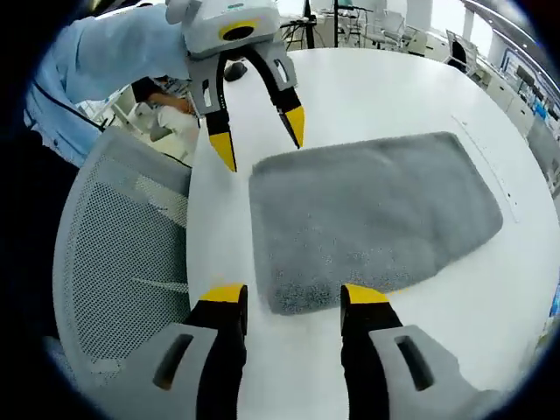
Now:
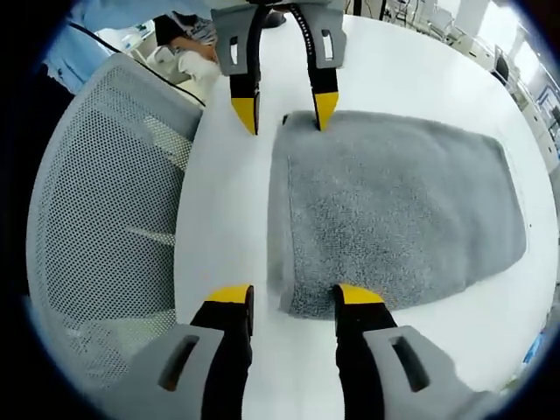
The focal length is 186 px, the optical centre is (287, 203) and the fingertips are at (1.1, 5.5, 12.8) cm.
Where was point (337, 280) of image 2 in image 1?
[314, 282]
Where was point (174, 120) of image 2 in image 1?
[169, 180]
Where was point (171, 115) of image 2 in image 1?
[166, 176]
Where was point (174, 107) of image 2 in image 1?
[167, 169]
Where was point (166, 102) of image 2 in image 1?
[160, 167]
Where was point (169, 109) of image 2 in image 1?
[163, 172]
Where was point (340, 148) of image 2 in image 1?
[302, 180]
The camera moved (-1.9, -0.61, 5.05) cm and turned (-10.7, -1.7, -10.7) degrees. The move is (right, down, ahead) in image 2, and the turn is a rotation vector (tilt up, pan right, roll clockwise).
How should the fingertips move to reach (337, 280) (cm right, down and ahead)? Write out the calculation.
Match in image 1: (314, 282)
Lens distortion: too large to triangulate
Depth by eye ≈ 12.2 cm
Right of the camera ≈ 3.6 cm
Down from the camera ≈ 5.5 cm
Offset = (right, down, depth) - fingertips = (3.6, 5.5, 12.2) - (1.1, 5.5, 12.8) = (2.5, 0.0, -0.6) cm
Would closing now pinch that exact spot? maybe
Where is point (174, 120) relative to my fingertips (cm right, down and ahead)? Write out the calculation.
Match in image 1: (169, 180)
Lens distortion: too large to triangulate
Depth by eye ≈ 18.7 cm
Right of the camera ≈ -14.5 cm
Down from the camera ≈ -10.7 cm
Offset = (right, down, depth) - fingertips = (-14.5, -10.7, 18.7) - (1.1, 5.5, 12.8) = (-15.6, -16.2, 5.9) cm
Would closing now pinch that exact spot? no
